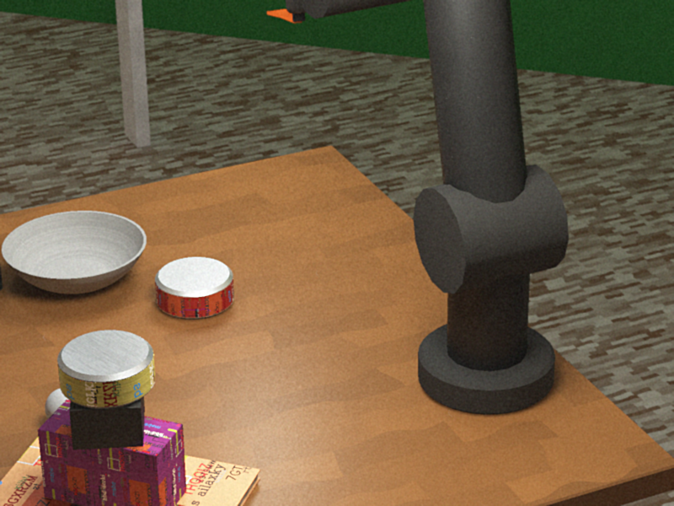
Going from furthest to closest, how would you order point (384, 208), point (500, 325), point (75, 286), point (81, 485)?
point (384, 208) → point (75, 286) → point (500, 325) → point (81, 485)

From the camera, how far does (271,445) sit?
1.861 meters

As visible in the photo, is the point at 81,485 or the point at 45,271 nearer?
the point at 81,485

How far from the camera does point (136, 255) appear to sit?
7.059ft

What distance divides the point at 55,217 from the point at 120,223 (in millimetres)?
77

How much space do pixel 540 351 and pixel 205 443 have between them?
35.3cm

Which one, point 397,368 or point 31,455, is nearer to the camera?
point 31,455

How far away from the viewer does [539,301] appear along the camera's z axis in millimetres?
3991

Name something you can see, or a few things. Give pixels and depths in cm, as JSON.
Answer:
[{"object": "box", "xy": [113, 466], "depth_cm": 172.3}, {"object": "bowl", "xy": [74, 250], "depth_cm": 220.0}]

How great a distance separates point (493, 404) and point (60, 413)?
43.0cm

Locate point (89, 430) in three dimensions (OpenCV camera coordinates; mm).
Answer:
(-219, 157, 1698)

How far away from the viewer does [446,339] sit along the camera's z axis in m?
1.948

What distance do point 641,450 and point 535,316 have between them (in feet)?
6.871

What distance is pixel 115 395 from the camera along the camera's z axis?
1.678 metres

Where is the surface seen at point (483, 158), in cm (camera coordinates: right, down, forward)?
(13.9, -9.0, 182.0)

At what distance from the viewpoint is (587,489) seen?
5.877 ft

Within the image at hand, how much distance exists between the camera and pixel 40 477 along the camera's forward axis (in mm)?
1800

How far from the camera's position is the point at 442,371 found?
1.911m
